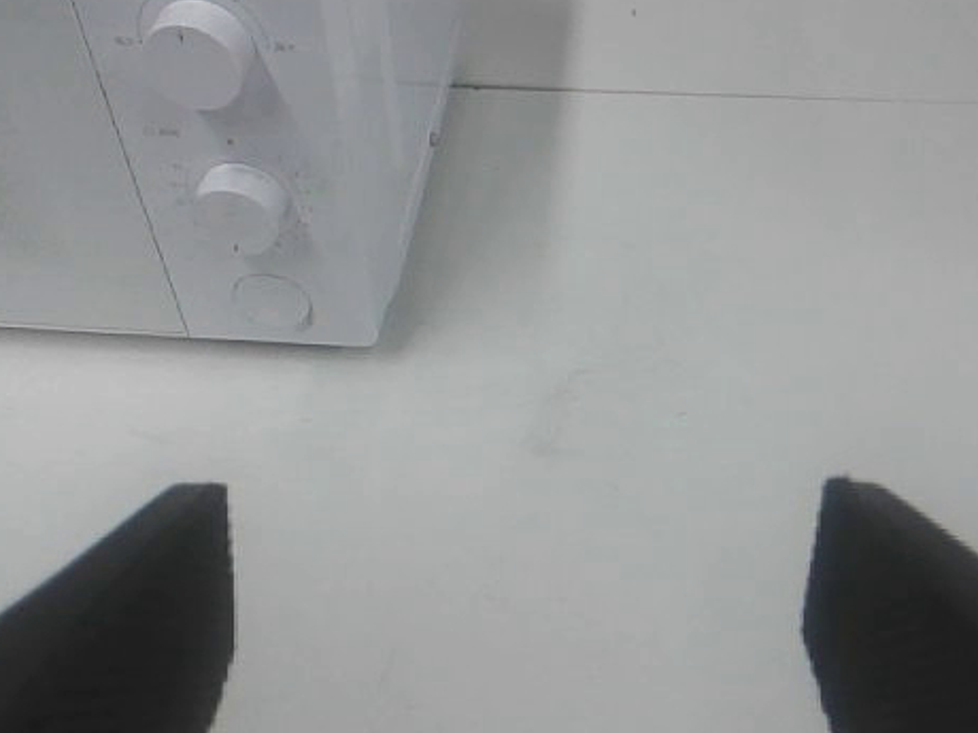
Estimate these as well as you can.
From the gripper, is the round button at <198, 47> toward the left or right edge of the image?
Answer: left
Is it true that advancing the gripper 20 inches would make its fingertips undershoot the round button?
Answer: nope
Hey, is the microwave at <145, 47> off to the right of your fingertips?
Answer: nope
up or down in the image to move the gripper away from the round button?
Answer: down
